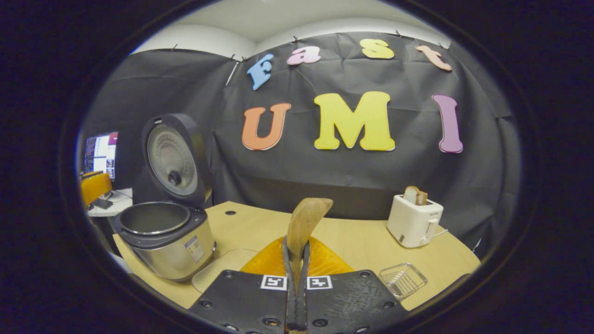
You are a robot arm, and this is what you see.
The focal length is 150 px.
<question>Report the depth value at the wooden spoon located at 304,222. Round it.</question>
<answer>12 centimetres</answer>
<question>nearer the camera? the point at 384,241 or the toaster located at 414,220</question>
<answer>the toaster located at 414,220</answer>
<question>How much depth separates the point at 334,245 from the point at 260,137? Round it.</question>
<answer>42 centimetres</answer>
